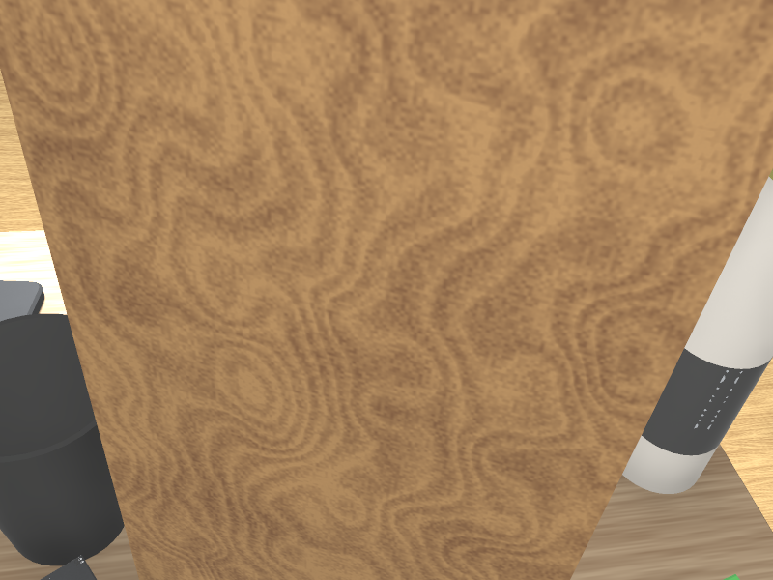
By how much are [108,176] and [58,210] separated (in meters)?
0.025

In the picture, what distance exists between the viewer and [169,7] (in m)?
0.167

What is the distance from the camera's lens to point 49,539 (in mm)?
381

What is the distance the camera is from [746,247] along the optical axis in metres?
0.369

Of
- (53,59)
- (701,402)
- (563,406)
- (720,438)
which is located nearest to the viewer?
(53,59)

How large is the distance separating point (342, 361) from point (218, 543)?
0.456 feet

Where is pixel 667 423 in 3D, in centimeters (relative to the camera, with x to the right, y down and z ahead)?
(16.1, 7.7, 43.5)

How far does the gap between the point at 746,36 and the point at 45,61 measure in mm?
156

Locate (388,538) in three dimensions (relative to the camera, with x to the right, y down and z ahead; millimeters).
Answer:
(1, 91, 279)

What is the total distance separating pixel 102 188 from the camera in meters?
0.207

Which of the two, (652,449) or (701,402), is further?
(652,449)

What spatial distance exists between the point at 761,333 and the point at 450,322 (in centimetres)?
24.6

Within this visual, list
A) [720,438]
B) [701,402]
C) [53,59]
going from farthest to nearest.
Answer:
[720,438] → [701,402] → [53,59]

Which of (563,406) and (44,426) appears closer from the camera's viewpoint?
(563,406)

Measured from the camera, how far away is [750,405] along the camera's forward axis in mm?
1569

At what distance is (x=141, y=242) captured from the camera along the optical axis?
0.710 ft

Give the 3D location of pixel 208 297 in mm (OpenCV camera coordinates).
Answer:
(-52, 2, 223)

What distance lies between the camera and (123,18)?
0.172m

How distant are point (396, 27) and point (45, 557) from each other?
0.357 m

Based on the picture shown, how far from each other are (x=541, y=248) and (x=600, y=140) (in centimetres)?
3.1

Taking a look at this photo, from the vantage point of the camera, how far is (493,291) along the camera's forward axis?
7.56 inches

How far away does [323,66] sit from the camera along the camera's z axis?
0.166m
